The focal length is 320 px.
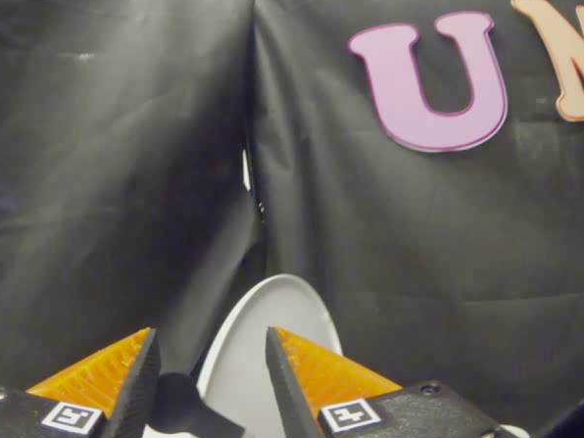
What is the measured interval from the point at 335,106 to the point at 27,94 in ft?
1.805

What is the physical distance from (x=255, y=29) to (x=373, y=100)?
35.3 cm

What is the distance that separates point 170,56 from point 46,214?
36.1 centimetres

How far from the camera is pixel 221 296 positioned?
45.7cm

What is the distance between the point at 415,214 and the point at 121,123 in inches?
20.16

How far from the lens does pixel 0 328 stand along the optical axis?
0.206m

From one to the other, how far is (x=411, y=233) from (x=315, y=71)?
43.5 cm

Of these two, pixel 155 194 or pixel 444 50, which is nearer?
pixel 155 194

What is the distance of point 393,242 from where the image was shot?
1.867ft

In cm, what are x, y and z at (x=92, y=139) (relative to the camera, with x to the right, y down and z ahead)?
(-24.4, -11.1, 32.2)

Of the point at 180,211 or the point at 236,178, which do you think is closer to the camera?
the point at 180,211

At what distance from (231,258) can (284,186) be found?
17.9 cm

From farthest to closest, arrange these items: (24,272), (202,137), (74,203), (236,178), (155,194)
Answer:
(236,178) > (202,137) > (155,194) > (74,203) > (24,272)

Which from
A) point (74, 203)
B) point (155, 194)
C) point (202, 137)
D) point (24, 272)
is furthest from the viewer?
point (202, 137)

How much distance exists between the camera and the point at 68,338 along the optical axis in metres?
0.264

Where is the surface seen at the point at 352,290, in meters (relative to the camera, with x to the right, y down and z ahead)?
(0.121, 0.159, 0.594)

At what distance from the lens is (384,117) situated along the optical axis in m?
0.567

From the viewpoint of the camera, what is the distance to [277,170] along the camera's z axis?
1.887 feet

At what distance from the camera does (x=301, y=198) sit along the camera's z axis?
0.581 meters

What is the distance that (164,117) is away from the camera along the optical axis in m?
0.406

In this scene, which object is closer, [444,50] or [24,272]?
[24,272]

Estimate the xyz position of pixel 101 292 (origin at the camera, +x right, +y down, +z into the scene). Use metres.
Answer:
(-0.212, 0.104, 0.307)

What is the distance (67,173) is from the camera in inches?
11.55
